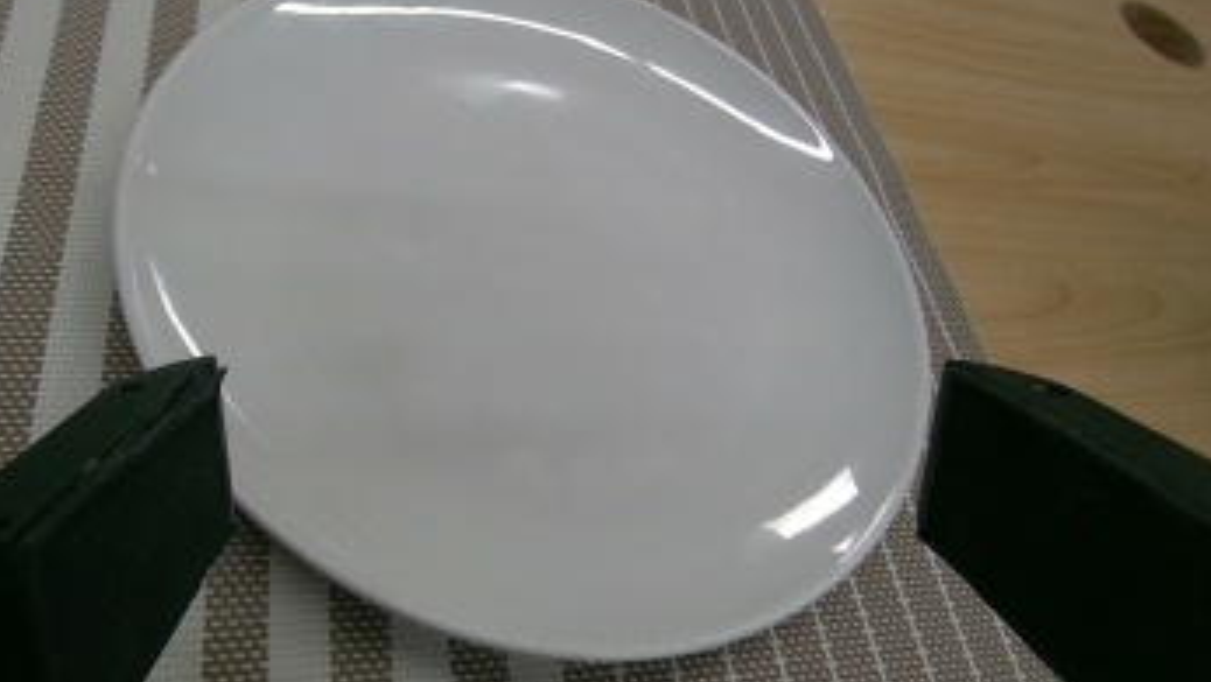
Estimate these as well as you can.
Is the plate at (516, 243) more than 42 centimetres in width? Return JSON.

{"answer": false}

